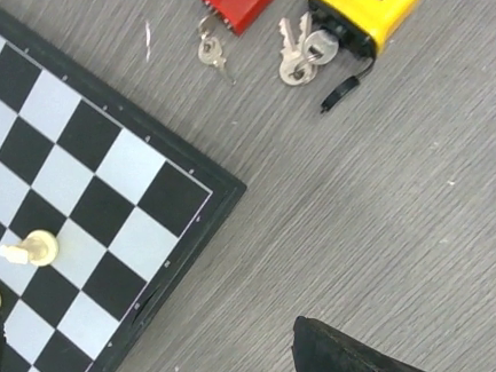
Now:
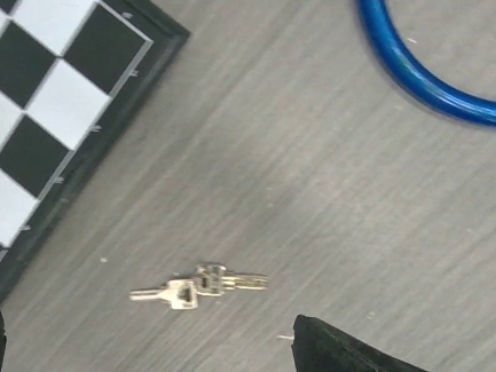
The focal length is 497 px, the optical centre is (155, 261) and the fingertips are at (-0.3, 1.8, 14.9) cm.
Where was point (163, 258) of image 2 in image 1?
[229, 370]
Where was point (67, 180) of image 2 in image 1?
[143, 306]
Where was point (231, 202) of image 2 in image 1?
[289, 322]
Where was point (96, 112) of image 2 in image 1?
[167, 250]
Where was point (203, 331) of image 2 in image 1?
out of view
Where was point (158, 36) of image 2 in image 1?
[218, 188]
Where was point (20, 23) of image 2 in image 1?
[103, 178]
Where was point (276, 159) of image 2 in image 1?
[328, 286]
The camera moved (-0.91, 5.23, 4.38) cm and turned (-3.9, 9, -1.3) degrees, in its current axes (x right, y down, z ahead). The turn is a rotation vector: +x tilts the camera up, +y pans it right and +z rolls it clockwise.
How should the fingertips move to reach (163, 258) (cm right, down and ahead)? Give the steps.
In image 1: (229, 370)
Lens distortion: small
Corrected for the turn = (229, 370) rotated by (3.9, -9, 1.3) degrees = (148, 335)
Shift in y = 335 - 258 = 77 px
Pixels from centre = 335 - 261 = 74 px
Depth = (focal length * move down - pixels from centre * move ahead) / shift = (497 * 5.23 - 74 * 4.38) / 77 = (2599.31 - 324.12) / 77 = 2275.19 / 77 = 29.5 cm
Right of the camera = (x - centre x) * depth / focal length = (163 - 155) * 29.5 / 497 = 0.5 cm
Down from the camera = (y - centre y) * depth / focal length = (258 - 261) * 29.5 / 497 = -0.2 cm
Offset = (right, down, depth) - fingertips = (0.5, -0.2, 29.5) - (-0.3, 1.8, 14.9) = (0.8, -2.0, 14.6) cm
Between the fingers? no
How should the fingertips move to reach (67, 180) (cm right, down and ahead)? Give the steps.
In image 1: (143, 306)
Lens distortion: small
Corrected for the turn = (143, 306) rotated by (3.9, -9, 1.3) degrees = (63, 271)
Shift in y = 271 - 180 = 91 px
Pixels from centre = 271 - 261 = 10 px
Depth = (focal length * move down - pixels from centre * move ahead) / shift = (497 * 5.23 - 10 * 4.38) / 91 = (2599.31 - 43.8) / 91 = 2555.51 / 91 = 28.1 cm
Right of the camera = (x - centre x) * depth / focal length = (67 - 155) * 28.1 / 497 = -5.0 cm
Down from the camera = (y - centre y) * depth / focal length = (180 - 261) * 28.1 / 497 = -4.6 cm
Offset = (right, down, depth) - fingertips = (-5.0, -4.6, 28.1) - (-0.3, 1.8, 14.9) = (-4.7, -6.4, 13.2) cm
Between the fingers? no
